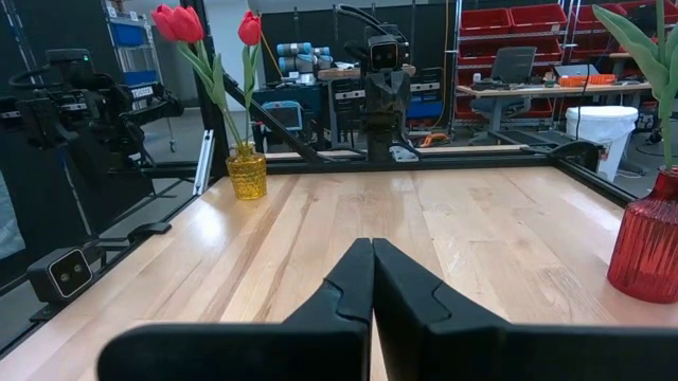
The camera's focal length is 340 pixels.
With the camera at the origin and axes x right, y down, z forward, what are the coordinates of the red flower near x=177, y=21 in meters?
[-0.219, -0.229, 0.455]

Provide the 3D position vector of the yellow vase in the camera's frame, axes x right, y down, z forward, in meters.
[-0.174, -0.051, 0.629]

